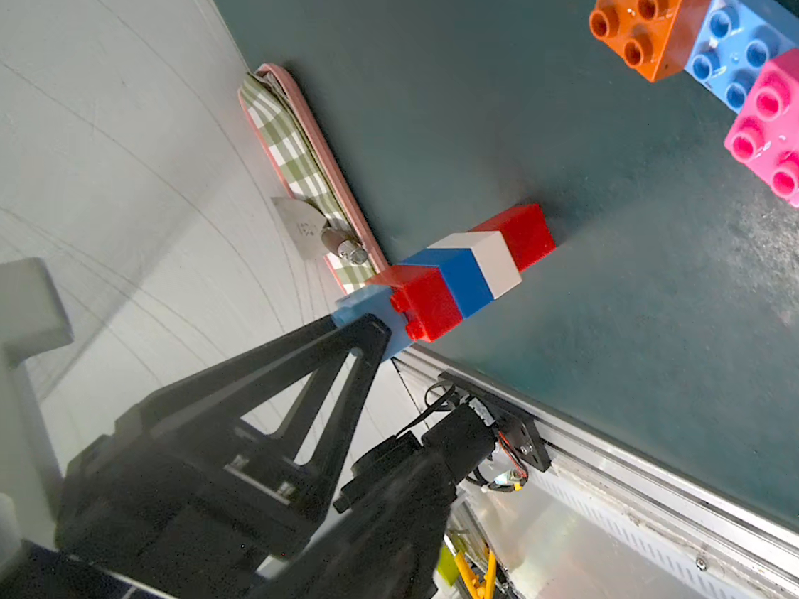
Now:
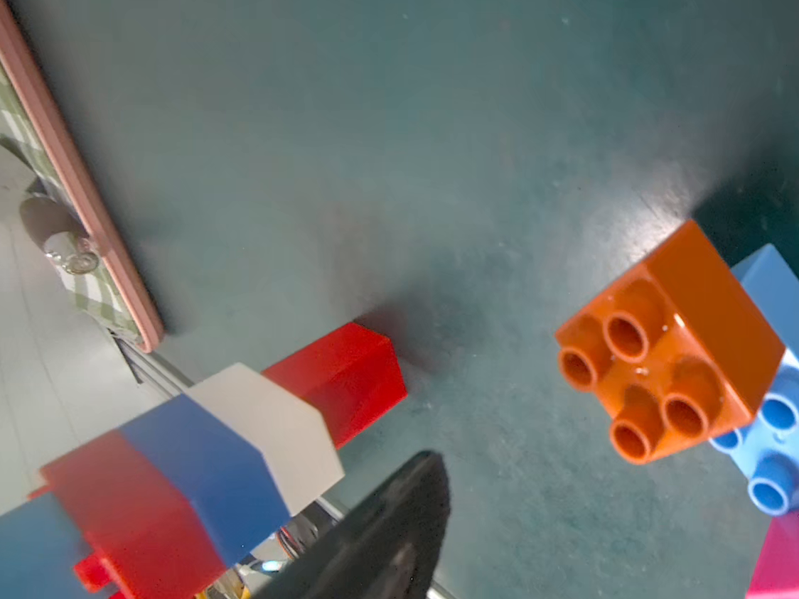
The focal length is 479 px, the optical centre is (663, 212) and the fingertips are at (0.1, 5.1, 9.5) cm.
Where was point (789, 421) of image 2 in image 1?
[729, 28]
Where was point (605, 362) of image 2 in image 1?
[614, 18]
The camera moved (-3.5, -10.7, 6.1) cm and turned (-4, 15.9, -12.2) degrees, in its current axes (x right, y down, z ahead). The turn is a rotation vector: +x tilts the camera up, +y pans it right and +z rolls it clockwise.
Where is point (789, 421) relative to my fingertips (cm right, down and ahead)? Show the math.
In image 1: (729, 28)
Lens distortion: small, but non-square pixels can throw off triangulation
Depth by eye ≈ 9.9 cm
Right of the camera ≈ 2.6 cm
Down from the camera ≈ 4.0 cm
Offset = (right, down, depth) - fingertips = (2.6, 4.0, 9.9) - (0.1, 5.1, 9.5) = (2.5, -1.1, 0.4) cm
Between the fingers? maybe
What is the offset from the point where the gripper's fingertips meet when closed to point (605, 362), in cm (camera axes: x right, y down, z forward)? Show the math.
In image 1: (614, 18)
Lens distortion: small, but non-square pixels can throw off triangulation
Depth by eye ≈ 9.2 cm
Right of the camera ≈ -1.1 cm
Down from the camera ≈ 2.7 cm
Offset = (right, down, depth) - fingertips = (-1.1, 2.7, 9.2) - (0.1, 5.1, 9.5) = (-1.2, -2.4, -0.3) cm
Between the fingers? no
